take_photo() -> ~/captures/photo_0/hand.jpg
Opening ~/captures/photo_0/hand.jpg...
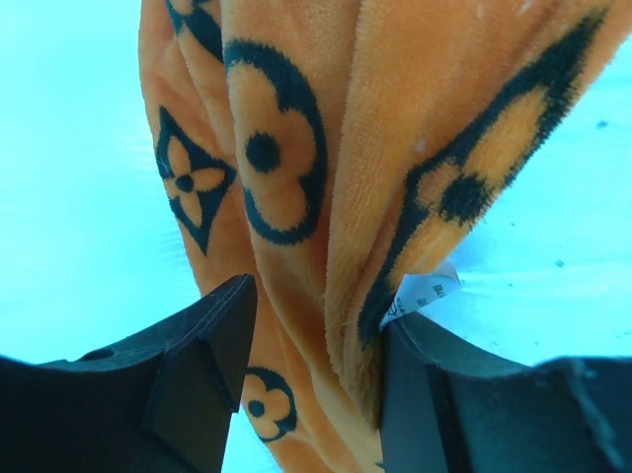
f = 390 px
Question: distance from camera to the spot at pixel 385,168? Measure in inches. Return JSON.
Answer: {"value_in": 3.8}

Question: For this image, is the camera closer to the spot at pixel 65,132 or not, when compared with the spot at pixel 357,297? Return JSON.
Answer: {"value": false}

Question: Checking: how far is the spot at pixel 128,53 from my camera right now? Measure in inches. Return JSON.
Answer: {"value_in": 8.2}

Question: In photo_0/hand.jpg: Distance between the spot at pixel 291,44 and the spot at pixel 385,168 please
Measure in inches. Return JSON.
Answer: {"value_in": 1.8}

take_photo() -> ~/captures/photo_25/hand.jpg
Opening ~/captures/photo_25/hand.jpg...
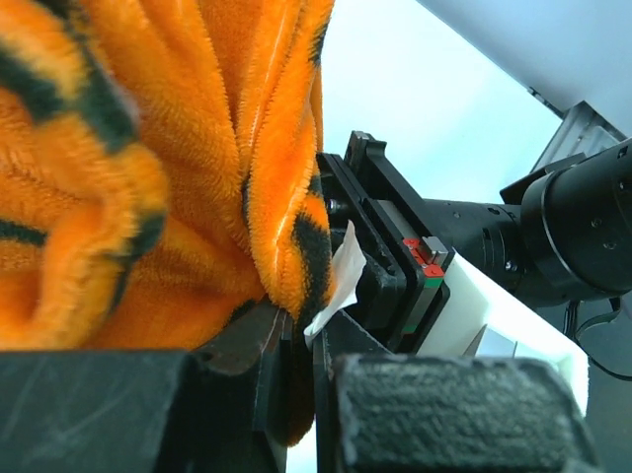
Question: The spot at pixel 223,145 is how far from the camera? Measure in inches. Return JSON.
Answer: {"value_in": 4.5}

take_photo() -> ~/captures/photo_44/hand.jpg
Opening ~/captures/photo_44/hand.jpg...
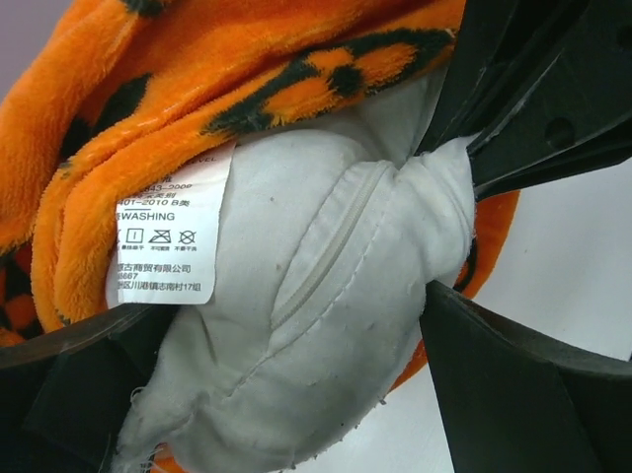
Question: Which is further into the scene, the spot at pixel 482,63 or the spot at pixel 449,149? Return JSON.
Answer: {"value": "spot at pixel 449,149"}

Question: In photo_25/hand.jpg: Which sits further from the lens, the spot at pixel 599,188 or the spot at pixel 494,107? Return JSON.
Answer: {"value": "spot at pixel 494,107"}

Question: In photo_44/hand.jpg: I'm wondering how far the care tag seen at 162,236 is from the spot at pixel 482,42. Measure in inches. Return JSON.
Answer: {"value_in": 4.0}

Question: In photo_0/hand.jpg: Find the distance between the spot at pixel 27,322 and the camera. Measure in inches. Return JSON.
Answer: {"value_in": 9.2}

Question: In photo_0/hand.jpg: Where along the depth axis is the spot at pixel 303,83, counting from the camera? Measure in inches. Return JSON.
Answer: {"value_in": 4.4}

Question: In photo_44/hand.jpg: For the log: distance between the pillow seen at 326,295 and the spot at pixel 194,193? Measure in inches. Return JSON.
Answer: {"value_in": 2.0}

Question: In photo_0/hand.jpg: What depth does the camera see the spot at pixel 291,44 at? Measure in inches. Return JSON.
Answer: {"value_in": 4.3}

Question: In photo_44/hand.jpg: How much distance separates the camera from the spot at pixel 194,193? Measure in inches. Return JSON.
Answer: {"value_in": 4.6}

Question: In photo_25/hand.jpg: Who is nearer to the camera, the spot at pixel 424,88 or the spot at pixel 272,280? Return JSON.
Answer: {"value": "spot at pixel 272,280"}

